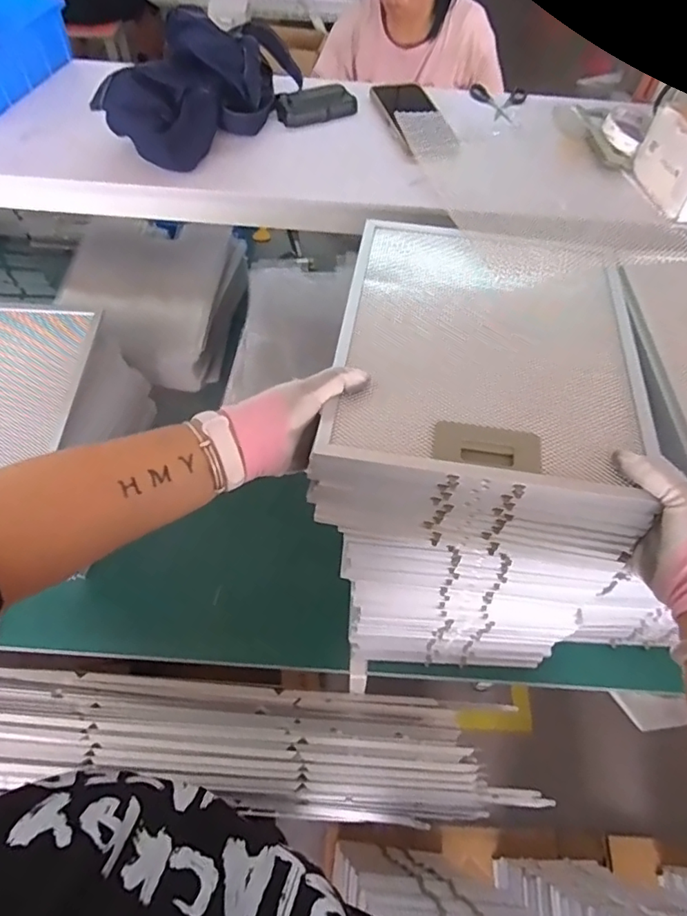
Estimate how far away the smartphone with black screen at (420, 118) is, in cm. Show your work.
Edge pixels: (391, 85), (442, 159)
Actual size across the line of sight ~ 12.1 cm
Size in the image = sqrt((442 - 391)**2 + (159 - 85)**2) = 90 px
Focal length ~ 540 px
Distance = focal length * actual size / size in the image = 540 * 12.1 / 90 = 72.6 cm
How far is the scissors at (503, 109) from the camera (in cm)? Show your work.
Edge pixels: (469, 90), (524, 102)
Actual size across the line of sight ~ 8.2 cm
Size in the image = sqrt((524 - 469)**2 + (102 - 90)**2) = 56 px
Distance = focal length * actual size / size in the image = 540 * 8.2 / 56 = 79.1 cm
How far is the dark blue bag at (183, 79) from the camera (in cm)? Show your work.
Edge pixels: (262, 22), (138, 154)
Actual size across the line of sight ~ 22.7 cm
Size in the image = sqrt((262 - 138)**2 + (154 - 22)**2) = 181 px
Distance = focal length * actual size / size in the image = 540 * 22.7 / 181 = 67.7 cm
